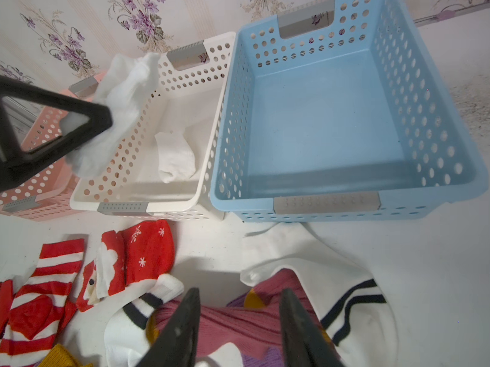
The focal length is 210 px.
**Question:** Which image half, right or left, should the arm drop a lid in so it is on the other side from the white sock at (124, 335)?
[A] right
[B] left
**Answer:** A

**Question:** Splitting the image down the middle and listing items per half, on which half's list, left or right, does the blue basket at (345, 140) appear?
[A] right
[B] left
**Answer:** A

